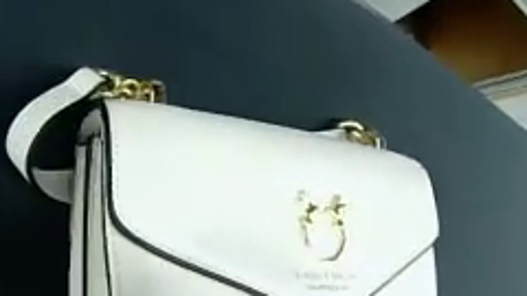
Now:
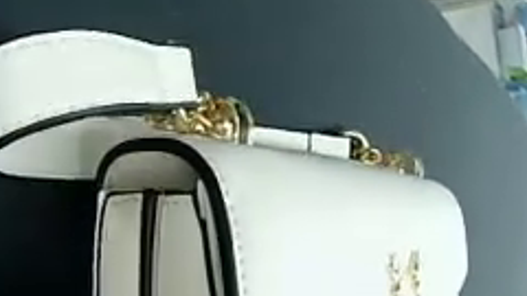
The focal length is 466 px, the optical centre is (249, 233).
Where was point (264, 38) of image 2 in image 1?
hidden
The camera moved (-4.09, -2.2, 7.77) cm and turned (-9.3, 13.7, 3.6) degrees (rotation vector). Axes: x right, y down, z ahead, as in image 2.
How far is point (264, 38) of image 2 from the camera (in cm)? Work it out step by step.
Match in image 1: hidden, so can't triangulate
Depth by eye ≈ 20.0 cm
